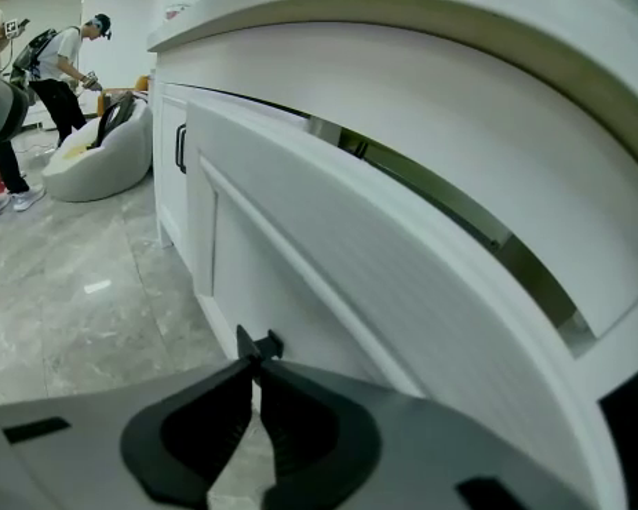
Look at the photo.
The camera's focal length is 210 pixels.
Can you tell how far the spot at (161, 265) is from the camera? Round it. 71 centimeters
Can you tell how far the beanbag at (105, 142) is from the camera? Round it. 67 centimeters
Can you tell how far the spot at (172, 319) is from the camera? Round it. 58 centimeters
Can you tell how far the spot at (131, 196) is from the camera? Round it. 94 centimeters
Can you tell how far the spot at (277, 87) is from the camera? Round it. 19 centimeters
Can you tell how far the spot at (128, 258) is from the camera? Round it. 66 centimeters
